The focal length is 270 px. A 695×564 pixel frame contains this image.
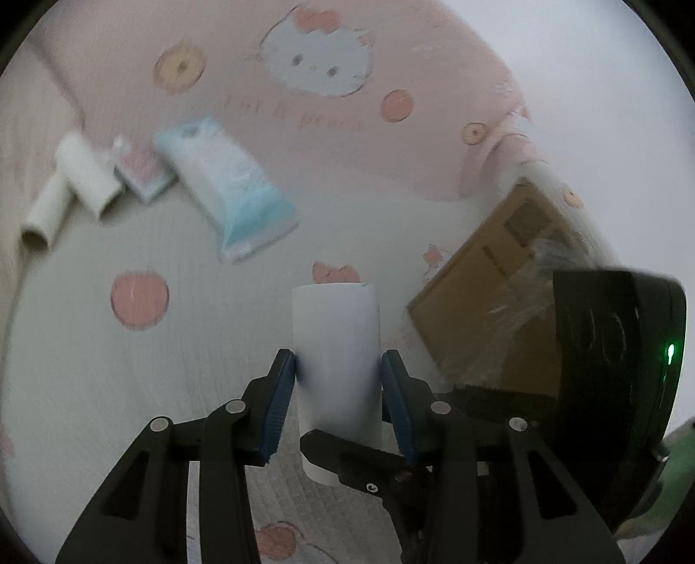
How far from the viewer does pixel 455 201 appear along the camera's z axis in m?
0.52

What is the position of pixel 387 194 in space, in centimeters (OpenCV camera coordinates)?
(7.4, -16.2, 42.9)

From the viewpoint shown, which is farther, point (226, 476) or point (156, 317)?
point (156, 317)

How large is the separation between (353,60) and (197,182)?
0.996 feet

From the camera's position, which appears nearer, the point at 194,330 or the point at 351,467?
the point at 351,467

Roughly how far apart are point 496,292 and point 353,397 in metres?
0.17

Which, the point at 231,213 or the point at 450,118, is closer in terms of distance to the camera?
the point at 231,213

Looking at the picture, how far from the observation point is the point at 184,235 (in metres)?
0.23

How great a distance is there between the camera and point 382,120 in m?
0.39

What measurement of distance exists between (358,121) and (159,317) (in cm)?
39.4

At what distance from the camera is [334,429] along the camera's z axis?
106 mm

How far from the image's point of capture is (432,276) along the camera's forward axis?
1.185 ft

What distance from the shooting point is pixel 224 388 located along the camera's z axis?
0.17m

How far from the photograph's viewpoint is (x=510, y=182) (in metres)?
0.44

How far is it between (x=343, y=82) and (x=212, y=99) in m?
0.20

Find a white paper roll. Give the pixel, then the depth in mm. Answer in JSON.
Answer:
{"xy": [337, 373], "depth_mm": 107}

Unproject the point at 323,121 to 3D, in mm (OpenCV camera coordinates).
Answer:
(-30, -255, 346)

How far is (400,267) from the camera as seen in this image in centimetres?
33.9

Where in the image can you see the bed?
(87, 369)
